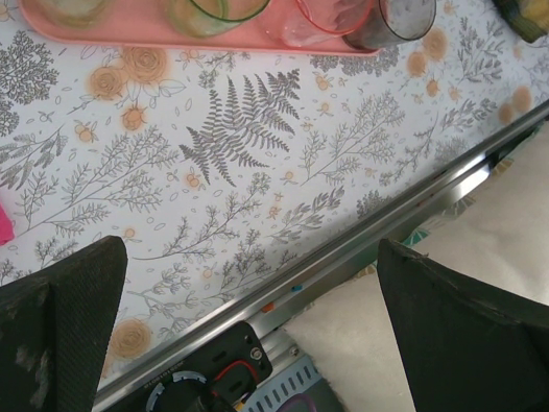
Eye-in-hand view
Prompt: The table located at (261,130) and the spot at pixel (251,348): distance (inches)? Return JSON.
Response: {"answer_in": 9.1}

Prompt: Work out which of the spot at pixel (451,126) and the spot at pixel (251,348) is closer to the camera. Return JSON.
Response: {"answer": "spot at pixel (251,348)"}

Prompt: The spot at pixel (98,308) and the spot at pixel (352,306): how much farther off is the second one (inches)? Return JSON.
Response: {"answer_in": 9.6}

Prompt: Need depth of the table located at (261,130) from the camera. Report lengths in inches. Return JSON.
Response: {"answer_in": 16.9}

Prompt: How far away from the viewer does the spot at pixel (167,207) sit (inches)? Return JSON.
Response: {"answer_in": 15.5}

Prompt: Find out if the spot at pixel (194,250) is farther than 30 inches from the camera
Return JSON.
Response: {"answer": false}

